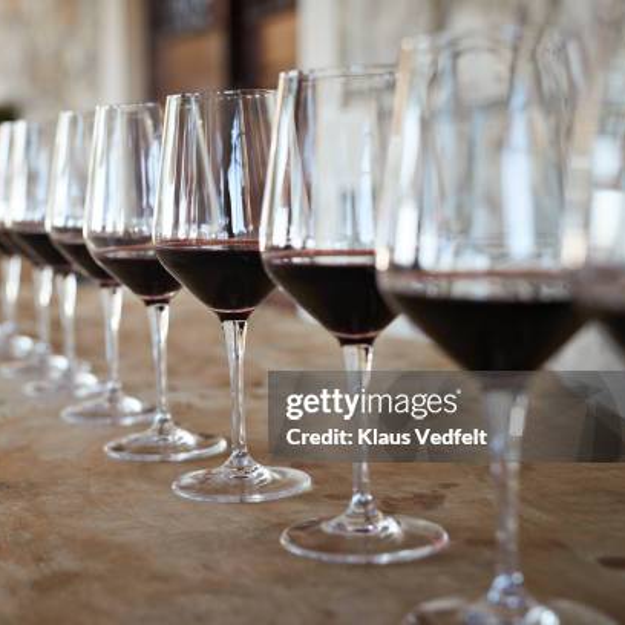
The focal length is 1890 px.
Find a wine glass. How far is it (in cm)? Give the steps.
Pixel: (483, 248)
Edges: (474, 32), (501, 621)
Apparent span = √((501 − 474)² + (621 − 32)²) = 590 px
Actual span ≈ 22.2 cm
Distance from the camera = focal length × actual span / apparent span = 1890 × 22.2 / 590 = 71.1 cm
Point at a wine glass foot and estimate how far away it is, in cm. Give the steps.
Pixel: (365, 539)
Edges: (281, 541), (448, 539)
Apparent span = √((448 − 281)² + (541 − 539)²) = 167 px
Actual span ≈ 7.3 cm
Distance from the camera = focal length × actual span / apparent span = 1890 × 7.3 / 167 = 82.6 cm
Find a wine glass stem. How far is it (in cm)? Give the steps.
Pixel: (506, 489)
Edges: (504, 385), (509, 608)
Apparent span = √((509 − 504)² + (608 − 385)²) = 223 px
Actual span ≈ 8.4 cm
Distance from the camera = focal length × actual span / apparent span = 1890 × 8.4 / 223 = 71.2 cm
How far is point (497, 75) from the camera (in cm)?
70.8
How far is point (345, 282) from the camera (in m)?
0.846
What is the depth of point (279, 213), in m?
0.851
